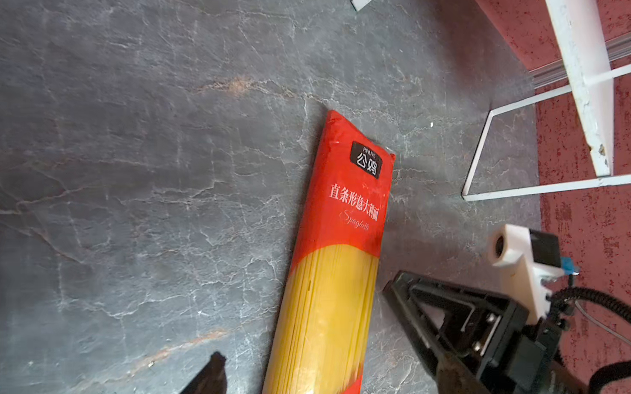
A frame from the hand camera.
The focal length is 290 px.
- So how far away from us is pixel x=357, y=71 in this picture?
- 0.310 metres
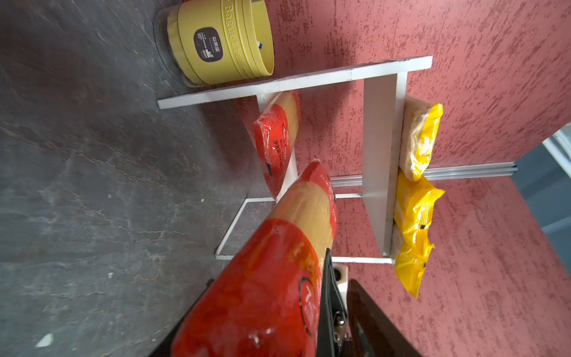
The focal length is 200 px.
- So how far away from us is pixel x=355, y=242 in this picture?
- 0.774 metres
